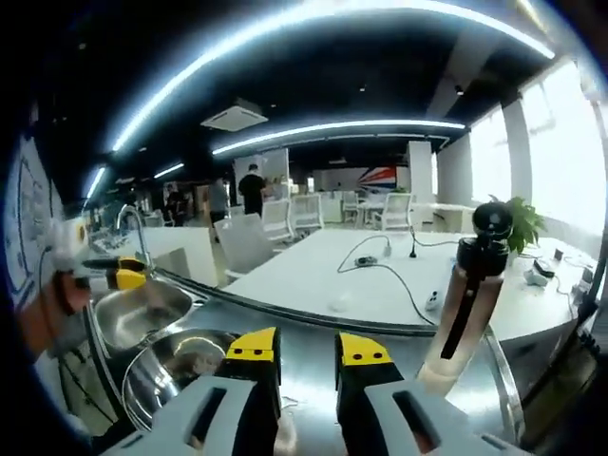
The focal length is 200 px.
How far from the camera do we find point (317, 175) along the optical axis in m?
5.416

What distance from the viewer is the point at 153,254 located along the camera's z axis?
1.463m

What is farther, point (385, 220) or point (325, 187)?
point (325, 187)

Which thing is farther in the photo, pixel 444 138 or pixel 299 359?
pixel 444 138

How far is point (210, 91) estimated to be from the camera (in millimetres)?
2240

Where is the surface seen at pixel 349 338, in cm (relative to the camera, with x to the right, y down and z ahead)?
(1.8, 5.3, 9.3)

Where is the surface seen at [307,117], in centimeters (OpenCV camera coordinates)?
(-12.7, -247.1, 371.6)

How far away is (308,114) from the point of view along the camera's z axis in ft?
11.795

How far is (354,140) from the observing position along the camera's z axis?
494.9cm

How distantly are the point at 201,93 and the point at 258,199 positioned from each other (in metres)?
2.333

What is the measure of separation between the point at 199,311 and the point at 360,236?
3.590 feet

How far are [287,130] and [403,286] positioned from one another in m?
4.313

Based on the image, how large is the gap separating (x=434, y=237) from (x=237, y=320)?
1.272 metres

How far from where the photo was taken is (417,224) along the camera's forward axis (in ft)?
10.663

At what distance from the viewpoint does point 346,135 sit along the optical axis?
457.0 centimetres

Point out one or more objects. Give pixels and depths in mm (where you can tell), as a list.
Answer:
- counter [313,332]: 368 mm
- plant [521,222]
- curved tap [142,237]: 601 mm

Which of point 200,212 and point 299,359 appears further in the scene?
point 200,212

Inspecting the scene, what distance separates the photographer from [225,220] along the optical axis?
1.370m
